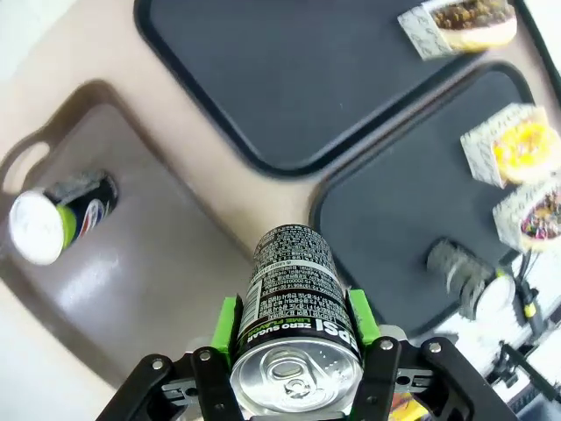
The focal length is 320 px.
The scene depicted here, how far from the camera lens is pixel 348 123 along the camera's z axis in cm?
29.6

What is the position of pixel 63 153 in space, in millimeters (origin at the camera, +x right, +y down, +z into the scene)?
(-223, -63, 270)

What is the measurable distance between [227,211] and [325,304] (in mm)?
212

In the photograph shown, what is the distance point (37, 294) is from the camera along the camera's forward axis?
313 millimetres

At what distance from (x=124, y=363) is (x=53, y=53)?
15.19 inches

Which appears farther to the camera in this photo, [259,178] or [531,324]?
[531,324]

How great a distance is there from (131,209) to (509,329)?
0.894m

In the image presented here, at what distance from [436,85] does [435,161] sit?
0.084m

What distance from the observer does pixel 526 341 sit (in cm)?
67.3

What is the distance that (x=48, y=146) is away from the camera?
10.35 inches

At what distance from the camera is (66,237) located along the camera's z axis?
7.32 inches

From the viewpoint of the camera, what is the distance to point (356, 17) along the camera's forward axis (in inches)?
10.30

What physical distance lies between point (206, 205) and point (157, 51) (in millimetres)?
157

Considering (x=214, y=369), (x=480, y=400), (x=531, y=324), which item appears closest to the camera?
(x=480, y=400)

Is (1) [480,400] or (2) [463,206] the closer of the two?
(1) [480,400]

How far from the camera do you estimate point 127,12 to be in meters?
0.237

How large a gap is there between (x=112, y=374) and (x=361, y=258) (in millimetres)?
360

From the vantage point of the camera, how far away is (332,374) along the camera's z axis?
0.096 meters

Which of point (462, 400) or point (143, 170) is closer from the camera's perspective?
point (462, 400)

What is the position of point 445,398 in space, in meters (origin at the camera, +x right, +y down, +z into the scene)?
(0.053, 0.059, 0.081)

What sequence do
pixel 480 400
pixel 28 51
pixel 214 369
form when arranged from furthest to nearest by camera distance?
pixel 28 51 → pixel 214 369 → pixel 480 400

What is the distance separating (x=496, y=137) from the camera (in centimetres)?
27.0

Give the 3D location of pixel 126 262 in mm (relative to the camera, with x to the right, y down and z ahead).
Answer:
(-166, 52, 314)
